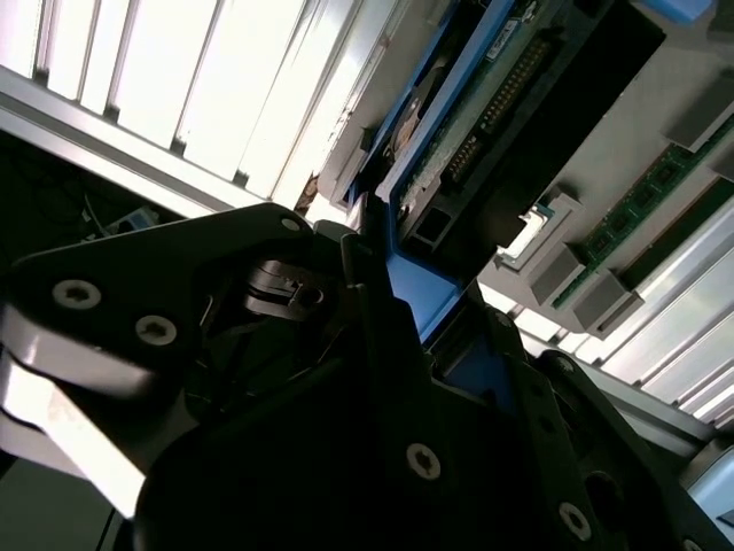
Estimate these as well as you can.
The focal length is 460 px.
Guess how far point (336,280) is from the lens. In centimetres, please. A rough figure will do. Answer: Estimated at 11 centimetres.
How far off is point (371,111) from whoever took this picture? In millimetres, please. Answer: The depth is 246 millimetres.
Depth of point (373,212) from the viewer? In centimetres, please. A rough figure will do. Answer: Roughly 15 centimetres from the viewpoint.
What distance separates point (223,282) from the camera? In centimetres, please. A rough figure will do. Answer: It's 10 centimetres away.
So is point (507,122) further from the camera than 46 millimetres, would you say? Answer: Yes.
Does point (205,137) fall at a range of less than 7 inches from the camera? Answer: No.
